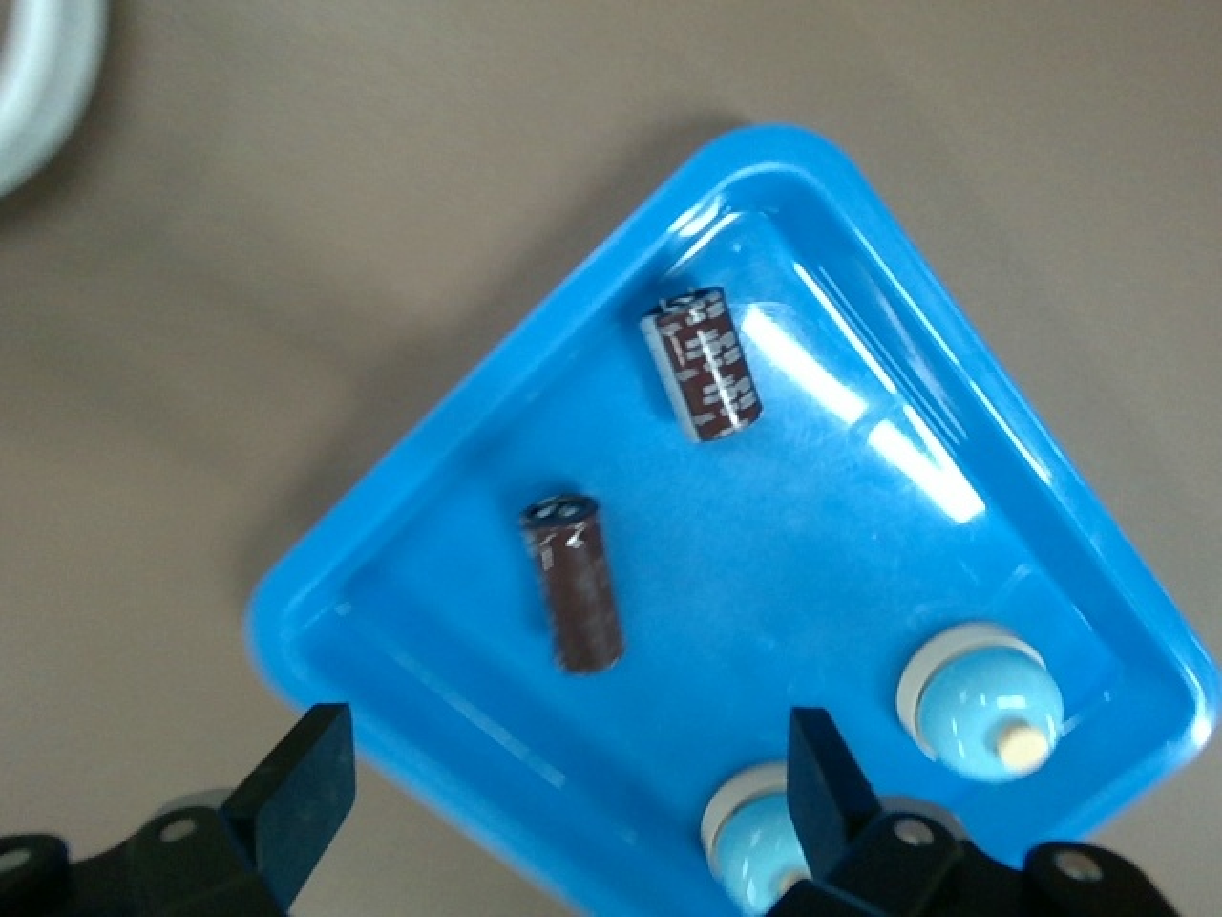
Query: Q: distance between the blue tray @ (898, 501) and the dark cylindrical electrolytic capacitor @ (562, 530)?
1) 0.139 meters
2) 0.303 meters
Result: 1
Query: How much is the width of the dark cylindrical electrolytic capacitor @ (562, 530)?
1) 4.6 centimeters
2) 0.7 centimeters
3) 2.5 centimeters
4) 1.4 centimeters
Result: 3
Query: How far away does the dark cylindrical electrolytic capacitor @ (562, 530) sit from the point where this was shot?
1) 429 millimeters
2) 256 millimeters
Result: 2
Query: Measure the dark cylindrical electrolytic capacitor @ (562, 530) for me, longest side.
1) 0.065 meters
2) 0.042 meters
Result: 1
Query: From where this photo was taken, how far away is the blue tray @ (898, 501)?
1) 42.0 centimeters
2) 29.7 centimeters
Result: 2
